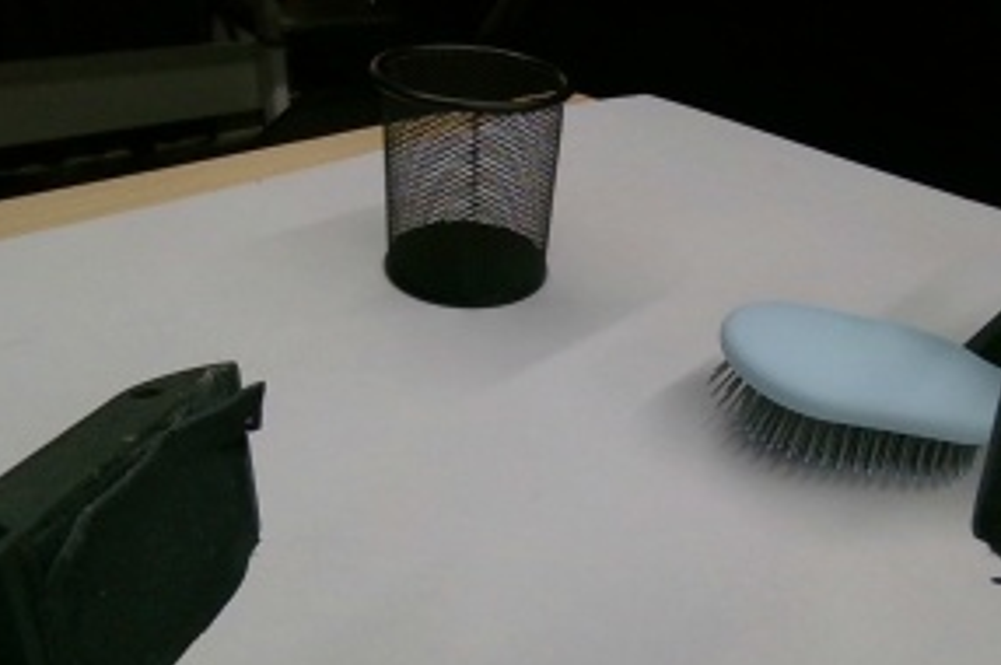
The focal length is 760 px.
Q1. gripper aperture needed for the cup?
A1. 7.5 cm.

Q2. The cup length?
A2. 12.6 cm.

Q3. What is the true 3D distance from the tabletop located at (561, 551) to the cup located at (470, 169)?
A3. 16.8 cm.

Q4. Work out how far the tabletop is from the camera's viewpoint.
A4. 24.9 cm.

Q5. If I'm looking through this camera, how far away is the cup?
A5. 32.2 cm.

